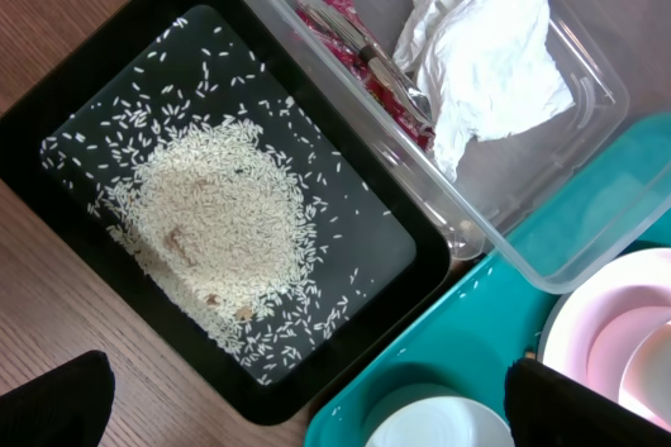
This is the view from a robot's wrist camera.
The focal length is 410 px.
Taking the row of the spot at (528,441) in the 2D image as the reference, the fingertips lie above it.
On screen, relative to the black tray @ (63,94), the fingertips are lower.
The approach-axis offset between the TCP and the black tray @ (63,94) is 21.6 cm.
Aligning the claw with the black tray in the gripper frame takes 16.8 cm left and 3.3 cm up.
